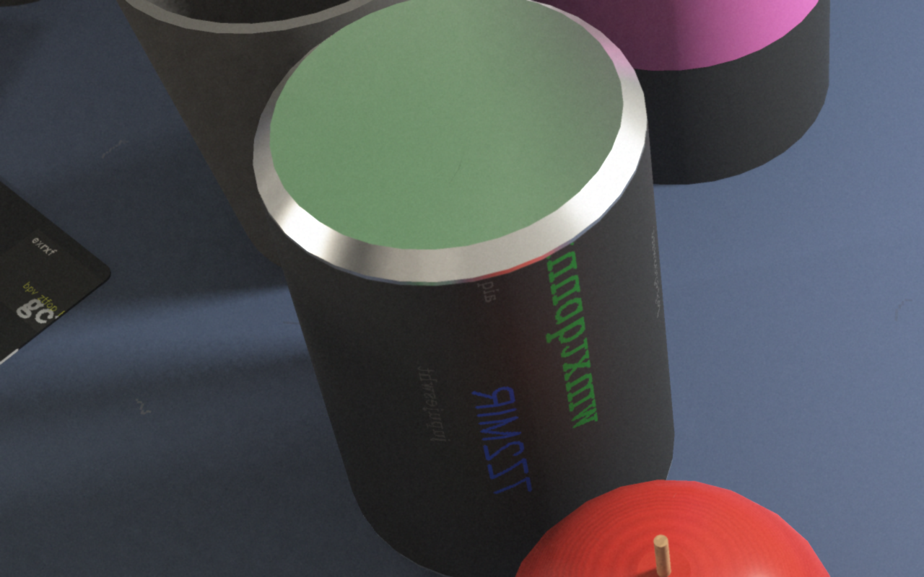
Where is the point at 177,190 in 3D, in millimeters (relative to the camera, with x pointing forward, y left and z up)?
(516, 74, 26)

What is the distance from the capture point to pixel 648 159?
0.367 m

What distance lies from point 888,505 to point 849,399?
1.16 inches

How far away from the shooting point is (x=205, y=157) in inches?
18.60

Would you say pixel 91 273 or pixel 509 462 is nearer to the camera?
pixel 509 462

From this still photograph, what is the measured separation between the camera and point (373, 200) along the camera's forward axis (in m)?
0.354

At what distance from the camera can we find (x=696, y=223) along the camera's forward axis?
485mm

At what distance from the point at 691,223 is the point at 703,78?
3.9 cm

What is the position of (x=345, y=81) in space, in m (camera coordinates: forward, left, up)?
(0.374, 0.022, 0.039)

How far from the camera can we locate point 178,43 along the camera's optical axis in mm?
420

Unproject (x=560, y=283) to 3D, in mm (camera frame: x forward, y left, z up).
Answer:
(353, -18, 1)

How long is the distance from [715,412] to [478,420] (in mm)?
91

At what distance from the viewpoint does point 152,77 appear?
0.545 meters

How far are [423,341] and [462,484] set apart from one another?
1.83 inches

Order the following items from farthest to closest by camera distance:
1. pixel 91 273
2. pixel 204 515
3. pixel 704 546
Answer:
pixel 91 273
pixel 204 515
pixel 704 546

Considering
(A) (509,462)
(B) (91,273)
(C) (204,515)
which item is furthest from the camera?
(B) (91,273)

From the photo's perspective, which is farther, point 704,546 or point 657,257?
point 657,257

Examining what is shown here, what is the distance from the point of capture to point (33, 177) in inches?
20.72

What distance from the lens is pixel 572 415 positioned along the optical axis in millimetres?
383

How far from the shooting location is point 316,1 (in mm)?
498

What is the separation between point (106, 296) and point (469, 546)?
134 mm

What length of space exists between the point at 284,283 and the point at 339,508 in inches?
2.76

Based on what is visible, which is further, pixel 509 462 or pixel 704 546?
pixel 509 462
